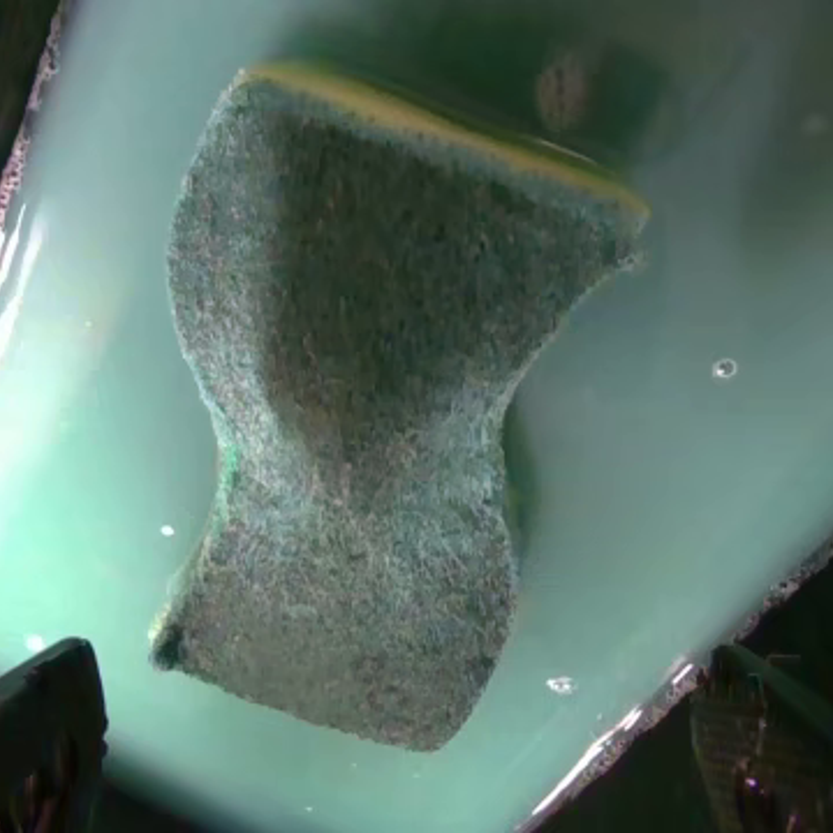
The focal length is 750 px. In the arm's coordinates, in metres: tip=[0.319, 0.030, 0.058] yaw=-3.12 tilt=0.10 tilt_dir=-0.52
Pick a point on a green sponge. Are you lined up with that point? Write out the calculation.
Green sponge: at (359, 406)
Spot straight below the gripper: (417, 483)
Gap right in the image ≈ -0.011 m
Gap up in the image ≈ 0.017 m
Image right, in the arm's axes = (cos(yaw), sin(yaw)) = (cos(-3.12), sin(-3.12)) = (-1.000, -0.022)
Image up, in the arm's axes = (-sin(yaw), cos(yaw)) = (0.022, -1.000)
Move = gap right * image right + gap up * image up = -0.011 * (-1.000, -0.022) + 0.017 * (0.022, -1.000) = (0.011, -0.017) m
New position = tip + move = (0.319, 0.030) + (0.011, -0.017) = (0.330, 0.013) m
Length of the move = sqrt(0.011^2 + (-0.017)^2) = 0.02025 m
Lined up (within 0.02 m)? 0.02025 >= 0.02, so no
